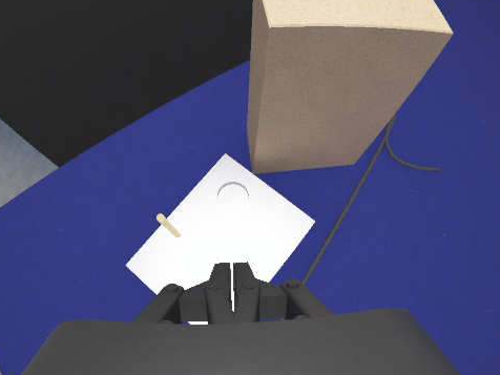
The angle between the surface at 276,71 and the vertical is 0 degrees.
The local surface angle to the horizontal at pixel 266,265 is 0 degrees.
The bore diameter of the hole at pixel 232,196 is 2.4 centimetres.
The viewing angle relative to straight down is 18 degrees.
